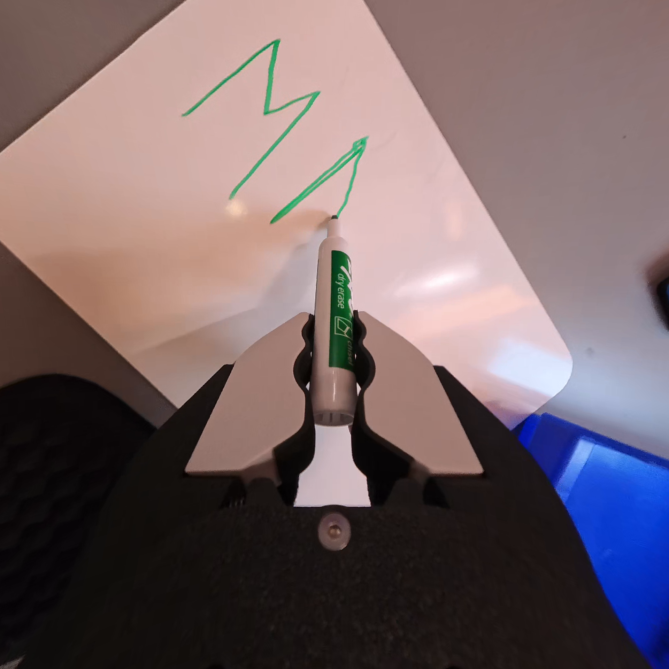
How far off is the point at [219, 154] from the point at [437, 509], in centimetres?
Roughly 18.7 cm
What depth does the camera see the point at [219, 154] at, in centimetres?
Roughly 15.5 cm
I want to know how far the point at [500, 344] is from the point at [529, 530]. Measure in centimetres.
Roughly 16.8 cm
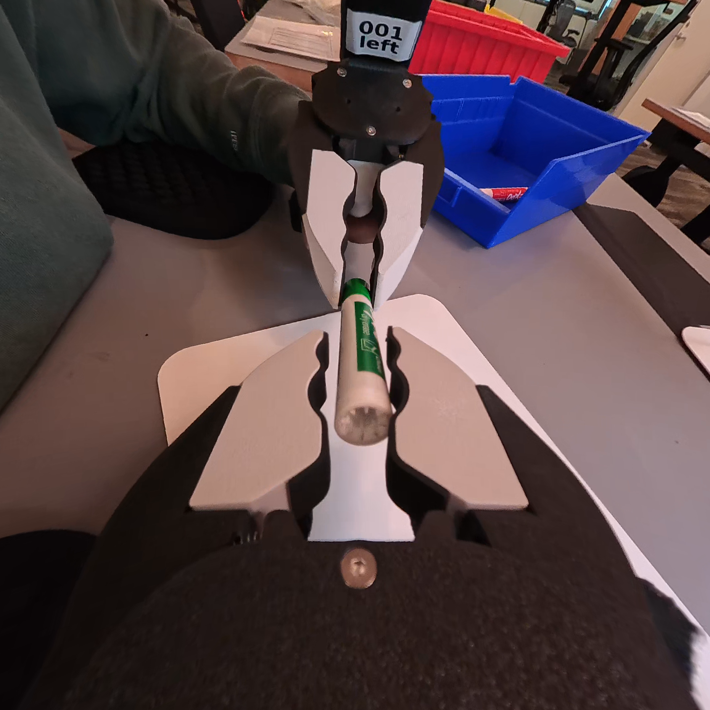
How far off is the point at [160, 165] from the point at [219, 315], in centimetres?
Roughly 19.9 cm
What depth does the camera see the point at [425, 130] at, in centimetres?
Roughly 18.6 cm
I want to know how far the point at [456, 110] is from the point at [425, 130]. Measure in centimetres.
Roughly 33.7 cm
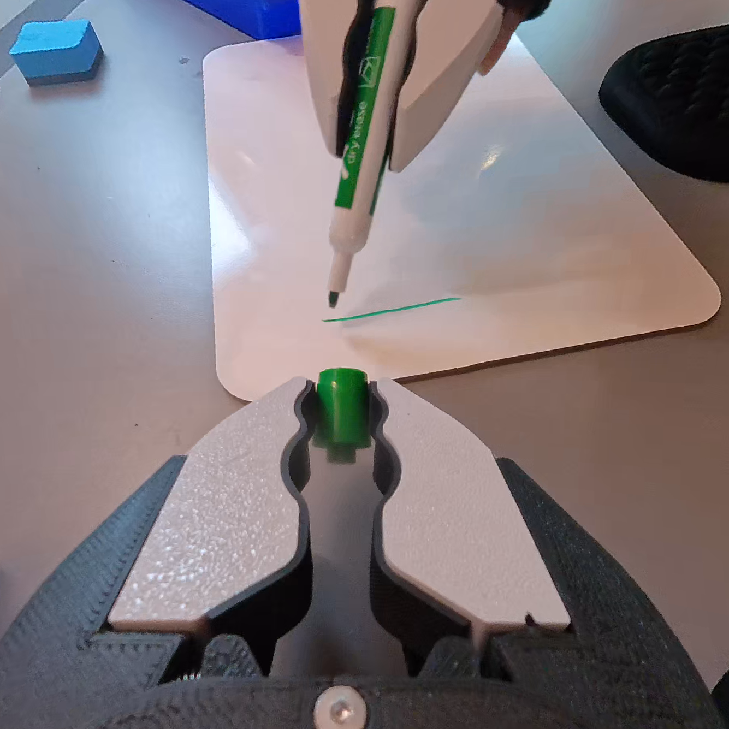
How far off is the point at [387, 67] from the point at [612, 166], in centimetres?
Roughly 16.6 cm
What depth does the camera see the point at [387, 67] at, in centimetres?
Roughly 17.0 cm
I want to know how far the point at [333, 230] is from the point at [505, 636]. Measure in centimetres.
Roughly 15.9 cm
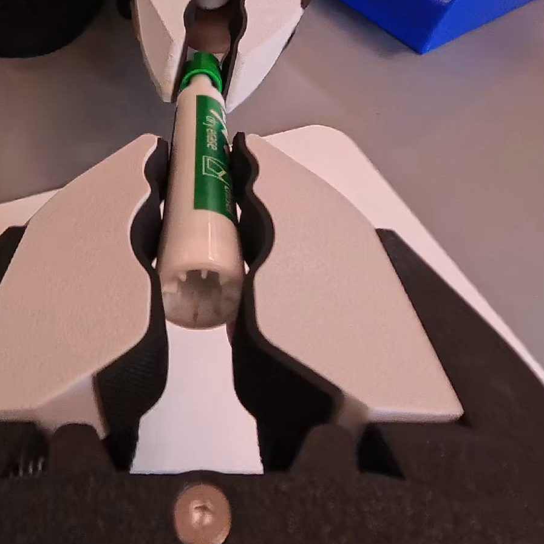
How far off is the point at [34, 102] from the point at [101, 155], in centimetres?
Roughly 6.1 cm
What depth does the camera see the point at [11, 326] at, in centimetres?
Roughly 7.2 cm
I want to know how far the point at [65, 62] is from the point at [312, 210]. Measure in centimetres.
Roughly 27.0 cm
